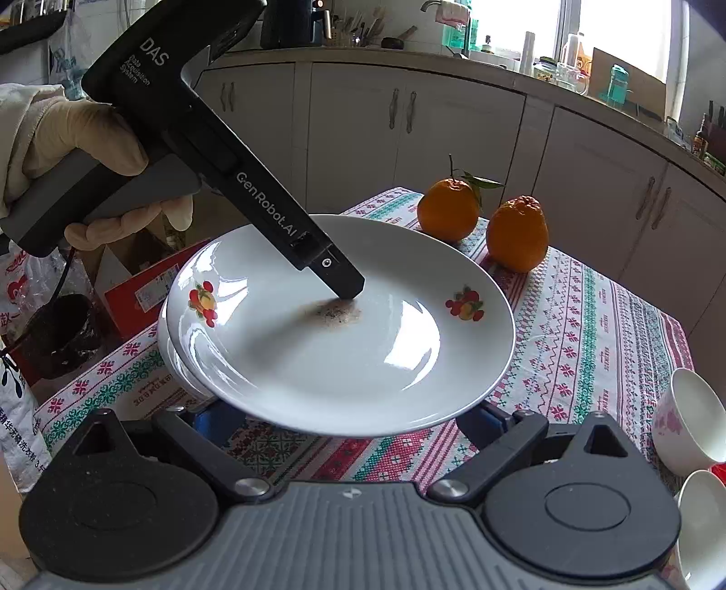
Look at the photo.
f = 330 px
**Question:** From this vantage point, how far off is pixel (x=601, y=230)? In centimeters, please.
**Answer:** The depth is 79.1 cm.

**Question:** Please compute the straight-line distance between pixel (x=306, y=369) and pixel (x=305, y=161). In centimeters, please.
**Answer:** 126.2 cm or so.

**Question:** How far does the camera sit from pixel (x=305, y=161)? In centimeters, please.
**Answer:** The camera is 123.8 cm from pixel (x=305, y=161).

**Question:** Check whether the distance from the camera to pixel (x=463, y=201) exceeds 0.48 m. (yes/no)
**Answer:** no

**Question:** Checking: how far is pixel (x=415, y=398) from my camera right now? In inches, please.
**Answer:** Around 5.4 in.

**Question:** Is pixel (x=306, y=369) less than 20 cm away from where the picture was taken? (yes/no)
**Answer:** yes

